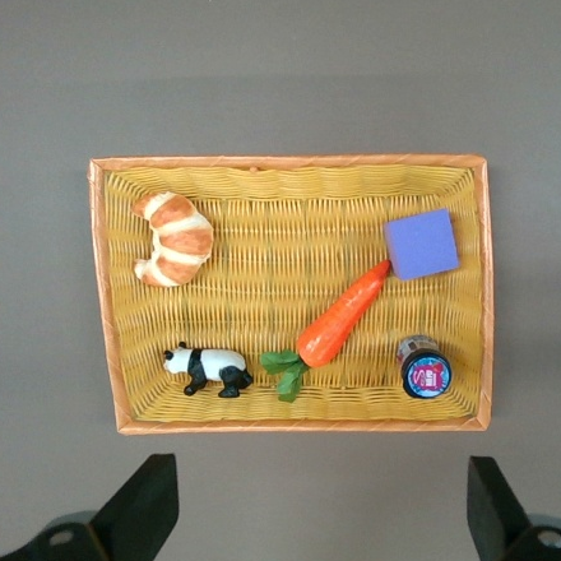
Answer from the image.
Question: To line the hand up with the basket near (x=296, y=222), how far left or right, and how far up or down? No need to be exact.
Answer: 5 cm to the left and 11 cm up

Question: the croissant toy relative to the jaws, all three axes please
No need to be exact.
Answer: 16 cm to the left, 10 cm up and 35 cm forward

Question: The orange toy carrot sits on which side of the fingers, left or right?
Answer: Left

